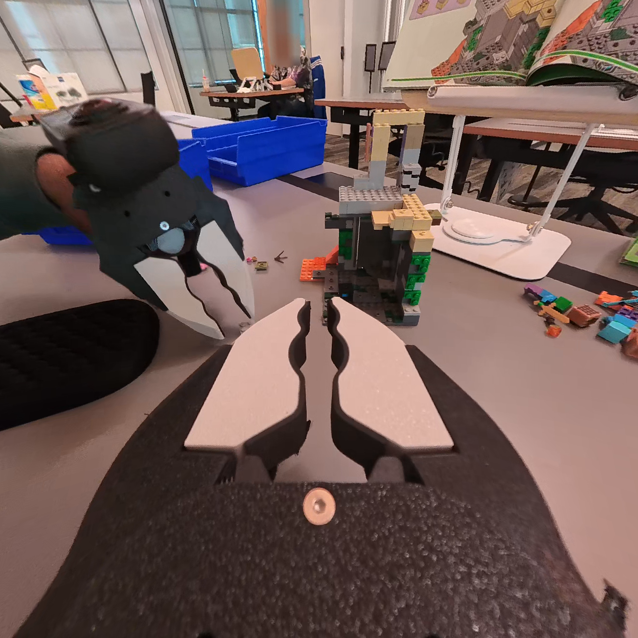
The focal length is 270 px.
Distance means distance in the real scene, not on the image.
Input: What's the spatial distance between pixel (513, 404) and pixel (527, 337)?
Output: 86mm
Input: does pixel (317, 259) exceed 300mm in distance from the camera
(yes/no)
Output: yes
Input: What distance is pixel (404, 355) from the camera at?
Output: 91mm
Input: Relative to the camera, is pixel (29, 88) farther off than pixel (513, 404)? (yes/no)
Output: yes
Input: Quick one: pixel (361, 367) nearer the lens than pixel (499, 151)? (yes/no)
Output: yes
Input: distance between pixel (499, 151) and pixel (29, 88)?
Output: 3246mm
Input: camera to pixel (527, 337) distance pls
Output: 256mm
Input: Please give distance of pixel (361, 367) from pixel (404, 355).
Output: 16mm
